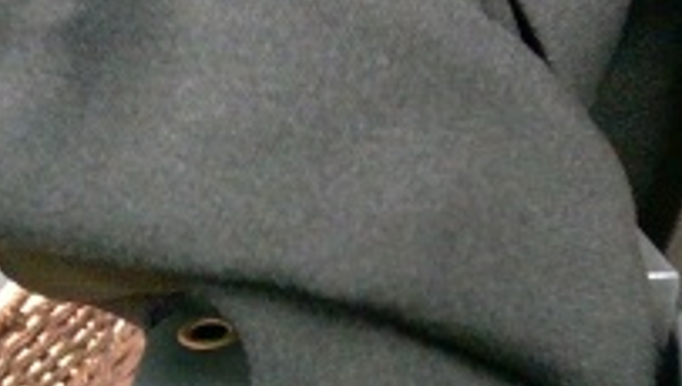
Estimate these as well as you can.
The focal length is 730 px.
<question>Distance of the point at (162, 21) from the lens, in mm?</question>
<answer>approx. 71mm</answer>
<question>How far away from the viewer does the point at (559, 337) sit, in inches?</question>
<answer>approx. 2.8in</answer>
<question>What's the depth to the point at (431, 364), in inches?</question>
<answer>approx. 2.7in</answer>
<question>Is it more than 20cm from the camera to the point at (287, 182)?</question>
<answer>no</answer>
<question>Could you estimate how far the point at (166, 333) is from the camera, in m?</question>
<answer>approx. 0.081m</answer>
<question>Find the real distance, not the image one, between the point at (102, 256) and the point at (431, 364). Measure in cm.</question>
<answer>approx. 3.2cm</answer>
